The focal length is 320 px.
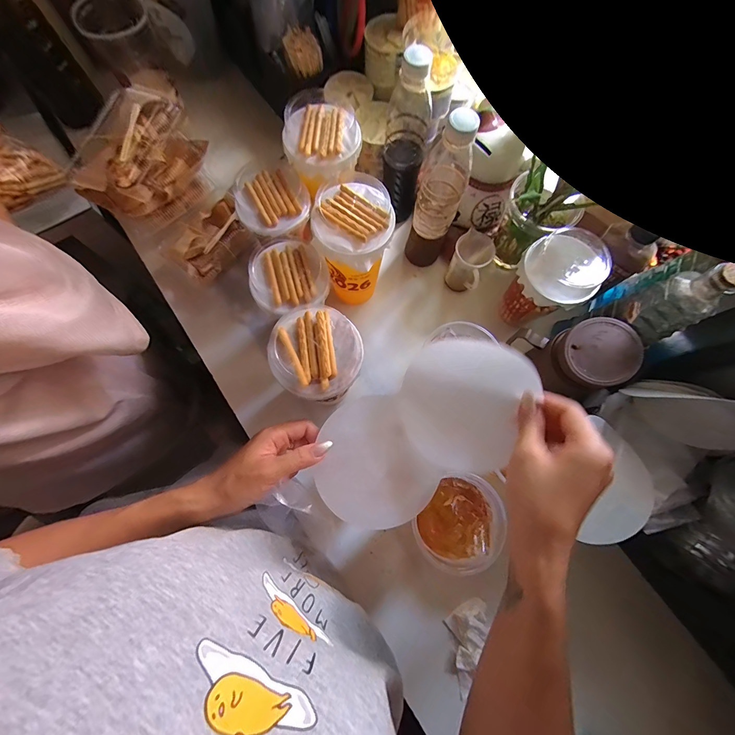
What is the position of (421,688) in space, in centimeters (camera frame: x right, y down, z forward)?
(6.3, 37.7, 38.1)

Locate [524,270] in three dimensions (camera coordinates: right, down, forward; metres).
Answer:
(0.193, -0.119, 0.400)

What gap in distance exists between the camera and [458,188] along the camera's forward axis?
0.390 metres

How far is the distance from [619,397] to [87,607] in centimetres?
48.6

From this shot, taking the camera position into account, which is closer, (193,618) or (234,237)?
(193,618)

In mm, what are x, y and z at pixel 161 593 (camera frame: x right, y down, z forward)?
(-115, 127, 181)

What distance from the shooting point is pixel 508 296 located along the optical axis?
0.461m

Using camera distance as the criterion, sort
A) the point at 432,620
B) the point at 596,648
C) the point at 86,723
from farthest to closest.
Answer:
1. the point at 596,648
2. the point at 432,620
3. the point at 86,723

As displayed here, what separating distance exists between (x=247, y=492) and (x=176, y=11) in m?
0.749

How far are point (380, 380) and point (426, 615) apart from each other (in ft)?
0.999

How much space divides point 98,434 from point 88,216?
1.214 ft

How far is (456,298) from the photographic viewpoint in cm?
51.2

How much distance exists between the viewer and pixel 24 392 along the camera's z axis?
1.220 feet

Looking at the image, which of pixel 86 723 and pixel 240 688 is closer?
pixel 86 723

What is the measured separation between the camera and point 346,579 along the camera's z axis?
1.319ft

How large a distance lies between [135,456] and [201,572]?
48.1 centimetres

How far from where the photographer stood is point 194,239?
0.488 metres

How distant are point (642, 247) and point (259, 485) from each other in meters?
0.512

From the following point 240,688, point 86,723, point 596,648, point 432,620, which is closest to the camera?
point 86,723

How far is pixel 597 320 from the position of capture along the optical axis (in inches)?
13.74

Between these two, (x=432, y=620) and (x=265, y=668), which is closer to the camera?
(x=265, y=668)

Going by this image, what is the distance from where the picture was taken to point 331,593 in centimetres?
28.8

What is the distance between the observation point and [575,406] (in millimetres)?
252
